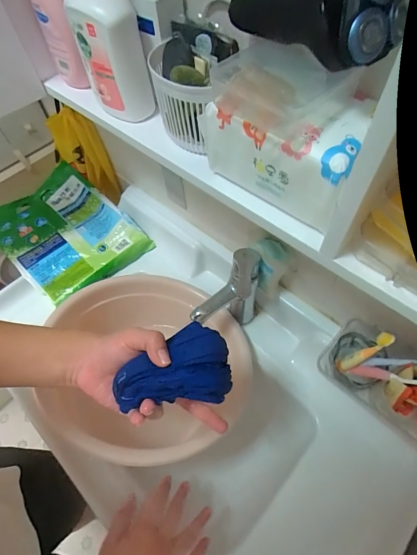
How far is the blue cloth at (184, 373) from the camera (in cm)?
33.5
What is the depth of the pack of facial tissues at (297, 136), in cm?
29.6
